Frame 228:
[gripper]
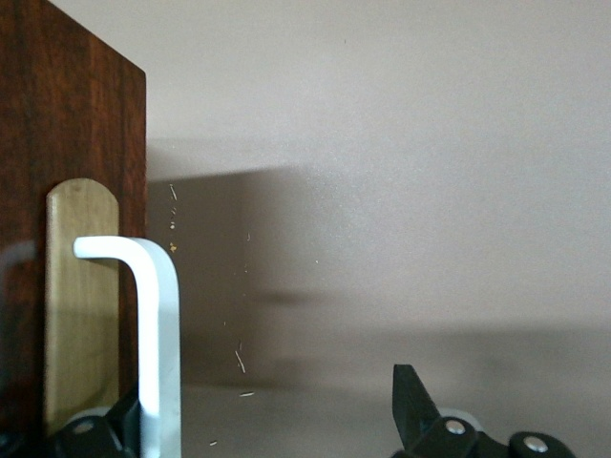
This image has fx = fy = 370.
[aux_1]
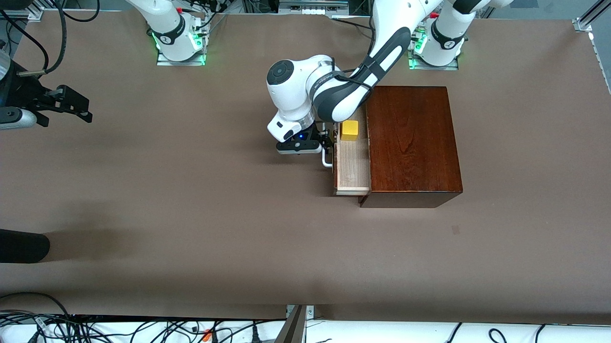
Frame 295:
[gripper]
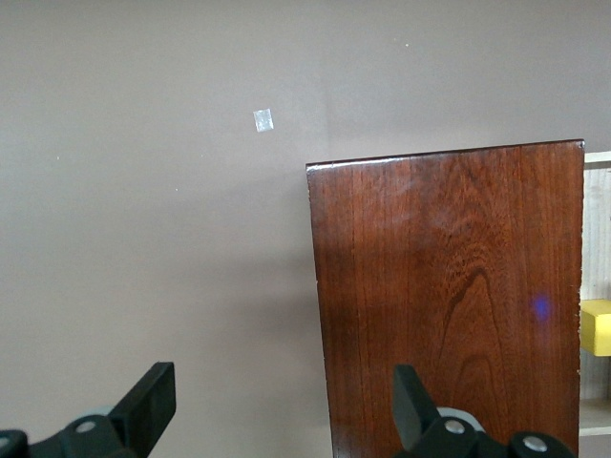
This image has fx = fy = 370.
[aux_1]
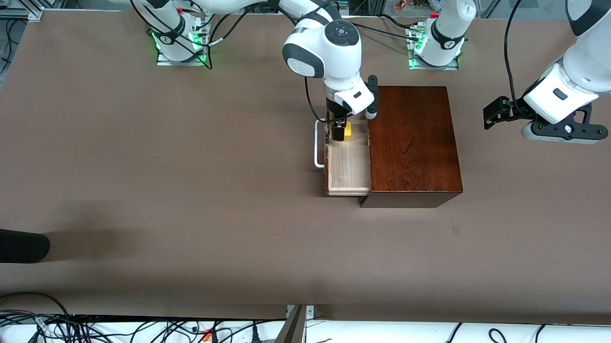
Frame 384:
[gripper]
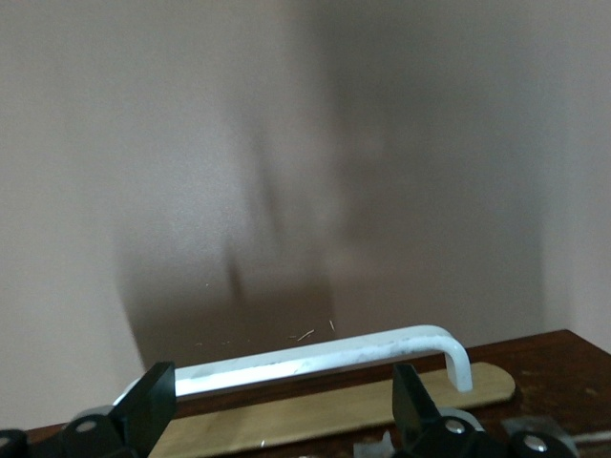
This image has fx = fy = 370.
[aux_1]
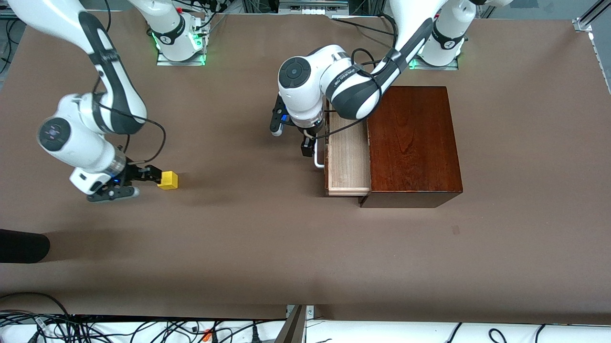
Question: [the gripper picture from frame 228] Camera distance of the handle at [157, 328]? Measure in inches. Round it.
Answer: Close to 5 inches.

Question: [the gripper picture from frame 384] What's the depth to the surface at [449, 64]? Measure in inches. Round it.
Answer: 11 inches.

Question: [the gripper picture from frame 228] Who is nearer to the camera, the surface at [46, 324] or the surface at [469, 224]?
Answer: Should be the surface at [46, 324].

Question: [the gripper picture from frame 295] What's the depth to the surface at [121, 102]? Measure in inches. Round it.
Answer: It's roughly 21 inches from the lens.

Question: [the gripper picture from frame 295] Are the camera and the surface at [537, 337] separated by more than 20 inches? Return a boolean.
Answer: False

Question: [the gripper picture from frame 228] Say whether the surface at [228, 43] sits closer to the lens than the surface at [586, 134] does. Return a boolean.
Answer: False

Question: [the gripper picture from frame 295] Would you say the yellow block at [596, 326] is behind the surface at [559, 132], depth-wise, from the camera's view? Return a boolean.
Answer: False

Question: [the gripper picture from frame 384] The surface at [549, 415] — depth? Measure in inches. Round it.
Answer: 6 inches, roughly.

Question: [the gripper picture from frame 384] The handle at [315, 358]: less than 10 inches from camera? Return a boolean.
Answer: True

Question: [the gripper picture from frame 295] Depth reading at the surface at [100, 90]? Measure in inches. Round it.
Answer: Close to 21 inches.

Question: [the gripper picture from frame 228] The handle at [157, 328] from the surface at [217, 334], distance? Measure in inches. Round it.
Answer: Straight line: 7 inches.

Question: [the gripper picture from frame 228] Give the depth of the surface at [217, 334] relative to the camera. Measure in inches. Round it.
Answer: Around 11 inches.

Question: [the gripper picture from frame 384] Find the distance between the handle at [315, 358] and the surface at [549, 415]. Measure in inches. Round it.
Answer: Roughly 4 inches.

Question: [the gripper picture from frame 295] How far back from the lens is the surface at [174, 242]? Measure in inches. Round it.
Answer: 22 inches, roughly.

